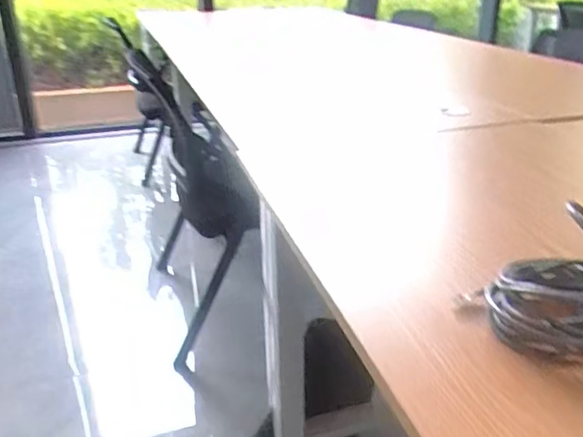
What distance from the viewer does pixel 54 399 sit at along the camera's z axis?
135.8cm

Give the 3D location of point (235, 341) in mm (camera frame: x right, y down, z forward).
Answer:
(-162, 359, 1645)

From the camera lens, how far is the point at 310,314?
3.377 feet

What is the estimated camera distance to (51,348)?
1493mm

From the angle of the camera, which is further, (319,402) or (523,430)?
(319,402)

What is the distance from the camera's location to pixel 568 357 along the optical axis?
424mm

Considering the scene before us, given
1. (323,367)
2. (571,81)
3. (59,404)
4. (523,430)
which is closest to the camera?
(523,430)

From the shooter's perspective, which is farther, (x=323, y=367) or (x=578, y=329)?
(x=323, y=367)

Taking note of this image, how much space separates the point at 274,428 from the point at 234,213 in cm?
51.5

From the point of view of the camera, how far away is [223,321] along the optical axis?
1.782 metres

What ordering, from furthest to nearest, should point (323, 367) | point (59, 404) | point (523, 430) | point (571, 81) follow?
point (571, 81) > point (59, 404) > point (323, 367) > point (523, 430)

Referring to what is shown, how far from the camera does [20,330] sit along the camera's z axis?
1603mm

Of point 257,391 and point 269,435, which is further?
point 257,391

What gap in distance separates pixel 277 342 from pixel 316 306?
13.0cm

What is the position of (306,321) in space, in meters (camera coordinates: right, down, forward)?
(0.029, 0.192, 1.040)

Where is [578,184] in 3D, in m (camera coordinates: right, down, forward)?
(0.568, -0.066, 1.065)

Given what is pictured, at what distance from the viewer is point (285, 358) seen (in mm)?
1095

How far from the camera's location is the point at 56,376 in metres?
1.397

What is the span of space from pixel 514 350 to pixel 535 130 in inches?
29.57

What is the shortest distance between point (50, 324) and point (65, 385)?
0.823 feet

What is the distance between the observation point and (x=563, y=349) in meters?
0.426

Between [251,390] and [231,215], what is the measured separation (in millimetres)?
505
